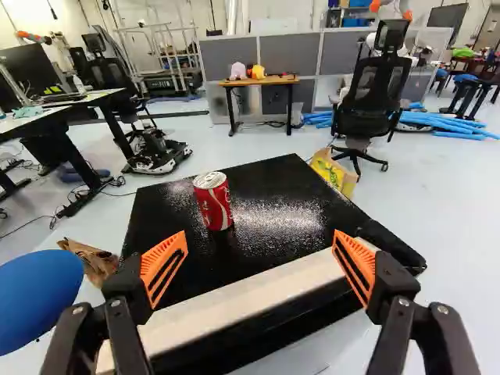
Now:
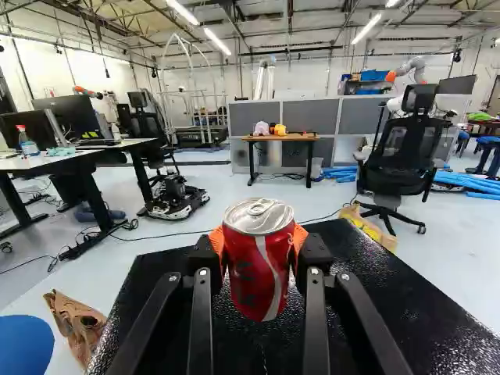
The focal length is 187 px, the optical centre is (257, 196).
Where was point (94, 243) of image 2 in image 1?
[87, 201]
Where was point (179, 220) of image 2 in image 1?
[165, 174]
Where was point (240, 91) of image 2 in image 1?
[212, 21]
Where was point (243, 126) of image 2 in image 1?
[218, 68]
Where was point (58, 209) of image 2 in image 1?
[40, 173]
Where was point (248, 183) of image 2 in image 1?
[229, 134]
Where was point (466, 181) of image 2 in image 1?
[434, 121]
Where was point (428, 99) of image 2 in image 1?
[397, 37]
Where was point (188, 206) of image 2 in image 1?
[172, 160]
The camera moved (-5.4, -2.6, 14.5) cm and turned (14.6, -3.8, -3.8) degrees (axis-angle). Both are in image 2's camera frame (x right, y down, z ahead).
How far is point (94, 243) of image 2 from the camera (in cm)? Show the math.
In image 1: (87, 201)
Lens distortion: small
Corrected for the turn = (87, 201) rotated by (-14.6, 3.8, 3.8) degrees = (102, 238)
Disparity in x = 102 - 94 = 8 px, too small to triangulate
Depth by eye ≈ 167.7 cm
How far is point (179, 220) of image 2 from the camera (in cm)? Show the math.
In image 1: (165, 174)
Lens distortion: small
Corrected for the turn = (165, 174) rotated by (-14.6, 3.8, 3.8) degrees = (180, 216)
Disparity in y = 216 - 220 = -4 px, too small to triangulate
Depth by eye ≈ 200.3 cm
